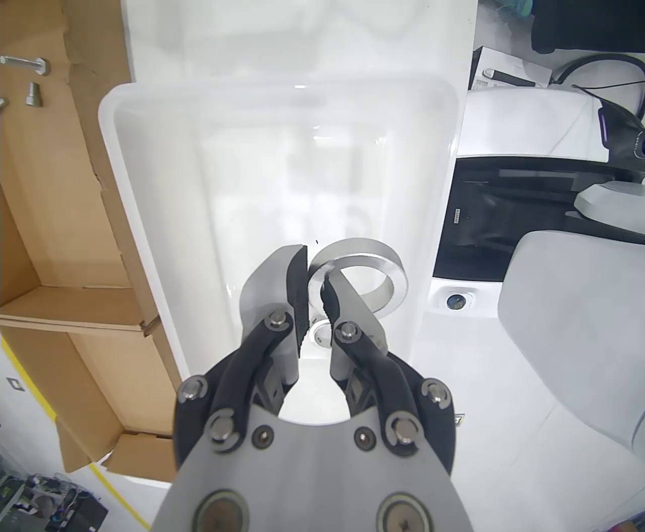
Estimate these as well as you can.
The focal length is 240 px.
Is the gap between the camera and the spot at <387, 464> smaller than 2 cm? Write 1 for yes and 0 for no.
0
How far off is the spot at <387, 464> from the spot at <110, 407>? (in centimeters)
about 54.7 cm
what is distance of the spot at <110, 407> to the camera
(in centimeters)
about 39.9 cm
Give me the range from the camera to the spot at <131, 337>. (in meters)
about 0.232 m
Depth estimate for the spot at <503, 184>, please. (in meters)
about 0.584 m
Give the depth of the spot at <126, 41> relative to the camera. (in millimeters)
about 184 mm
